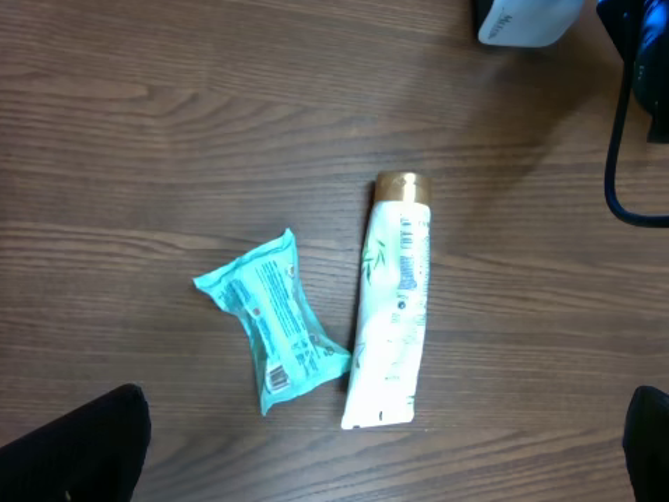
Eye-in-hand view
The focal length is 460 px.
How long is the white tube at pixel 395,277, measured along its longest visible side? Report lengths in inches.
8.2 in

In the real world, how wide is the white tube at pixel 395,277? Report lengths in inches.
2.2 in

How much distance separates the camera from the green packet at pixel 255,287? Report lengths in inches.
13.8 in

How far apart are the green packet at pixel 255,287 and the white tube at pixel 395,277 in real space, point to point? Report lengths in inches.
4.3 in

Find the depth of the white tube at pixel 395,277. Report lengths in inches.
14.4 in

